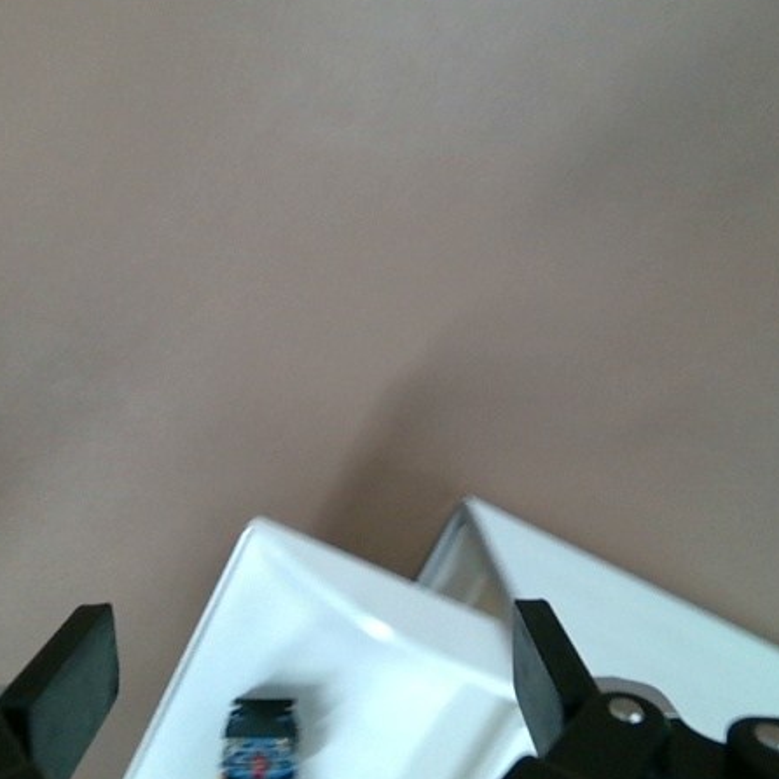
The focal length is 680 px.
In this picture, how far from the camera is the button located at [257, 743] in centimetres? Roughly is fine. Reply in plain English. From the viewpoint of this photo, the button located at [257, 743] is 32cm away.
Am I supposed to move up or down in my camera frame to point at the button located at [257, 743]? Reply in plain English. For the jaws to point directly at the button located at [257, 743], the camera frame direction is down.
Which direction and how far sideways to align the fingertips with the button located at [257, 743] in centimetres? Roughly is fine. Reply in plain English. The off-center distance of the button located at [257, 743] from the gripper centerline is 4cm to the left.
